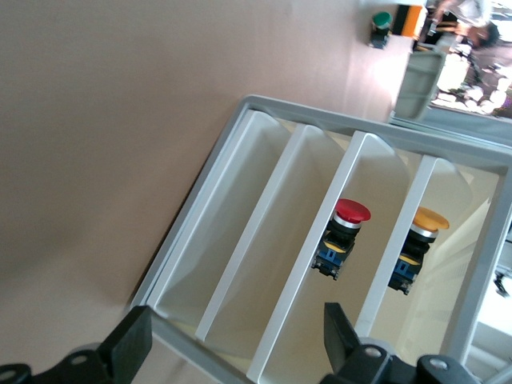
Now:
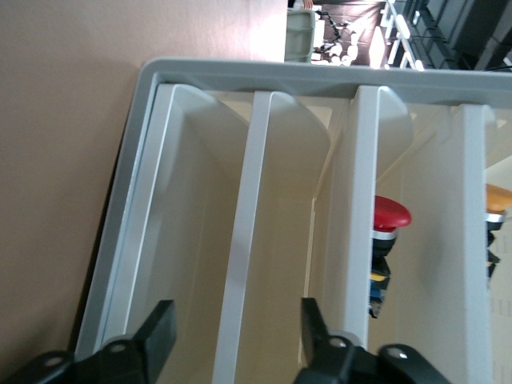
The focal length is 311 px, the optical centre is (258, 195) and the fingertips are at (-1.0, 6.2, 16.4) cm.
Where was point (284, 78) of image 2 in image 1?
[316, 117]
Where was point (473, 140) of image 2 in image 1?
[421, 179]
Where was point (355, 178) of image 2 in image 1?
[332, 183]
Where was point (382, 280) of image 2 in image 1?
[341, 253]
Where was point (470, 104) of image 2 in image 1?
[430, 156]
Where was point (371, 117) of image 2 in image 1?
[354, 151]
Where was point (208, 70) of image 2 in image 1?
[277, 106]
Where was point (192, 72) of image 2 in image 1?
[268, 105]
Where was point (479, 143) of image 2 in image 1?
[424, 181]
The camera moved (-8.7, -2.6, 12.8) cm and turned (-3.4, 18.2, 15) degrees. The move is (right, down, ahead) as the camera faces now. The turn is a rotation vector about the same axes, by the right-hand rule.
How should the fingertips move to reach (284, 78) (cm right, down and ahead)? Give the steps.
Match in image 1: (316, 117)
Lens distortion: small
With the camera's turn undone = (316, 117) rotated by (3.4, -18.2, -15) degrees = (192, 97)
Disparity in x = 192 - 284 = -92 px
Pixels from centre = 192 - 258 = -66 px
Depth = (focal length * move right - pixels from centre * move ahead) / disparity = (311 * (-8.7) - (-66) * 12.8) / (-92) = (-2705.7 - (-844.8)) / (-92) = -1860.9 / (-92) = 20.2 cm
Right of the camera = (x - centre x) * depth / focal length = (284 - 258) * 20.2 / 311 = 1.7 cm
Down from the camera = (y - centre y) * depth / focal length = (78 - 195) * 20.2 / 311 = -7.6 cm
Offset = (right, down, depth) - fingertips = (1.7, -7.6, 20.2) - (-1.0, 6.2, 16.4) = (2.7, -13.8, 3.8) cm
Would the fingertips close on that exact spot? no
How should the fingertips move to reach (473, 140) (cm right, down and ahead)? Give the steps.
Match in image 1: (421, 179)
Lens distortion: small
With the camera's turn undone = (421, 179) rotated by (3.4, -18.2, -15) degrees = (301, 137)
Disparity in x = 301 - 473 = -172 px
Pixels from centre = 301 - 258 = 43 px
Depth = (focal length * move right - pixels from centre * move ahead) / disparity = (311 * (-8.7) - 43 * 12.8) / (-172) = (-2705.7 - 550.4) / (-172) = -3256.1 / (-172) = 18.9 cm
Right of the camera: about 13.2 cm
Down from the camera: about -3.4 cm
Offset = (right, down, depth) - fingertips = (13.2, -3.4, 18.9) - (-1.0, 6.2, 16.4) = (14.2, -9.6, 2.5) cm
Would the fingertips close on that exact spot? no
